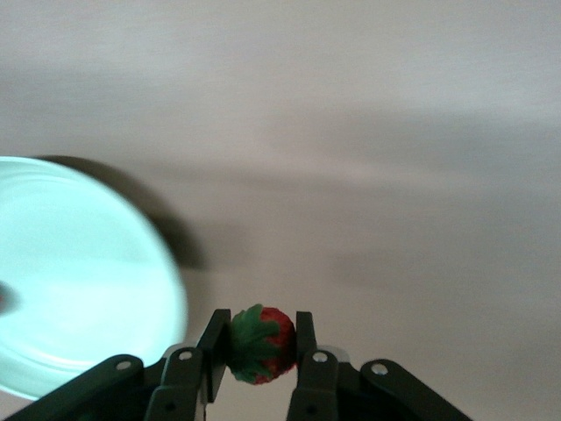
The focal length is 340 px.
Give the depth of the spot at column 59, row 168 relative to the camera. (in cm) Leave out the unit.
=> 21.0
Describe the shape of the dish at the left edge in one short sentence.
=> The dish is round.
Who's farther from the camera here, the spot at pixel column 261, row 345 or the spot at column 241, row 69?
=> spot at column 241, row 69
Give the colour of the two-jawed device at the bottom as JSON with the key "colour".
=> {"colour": "black"}
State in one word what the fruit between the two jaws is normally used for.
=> Eating
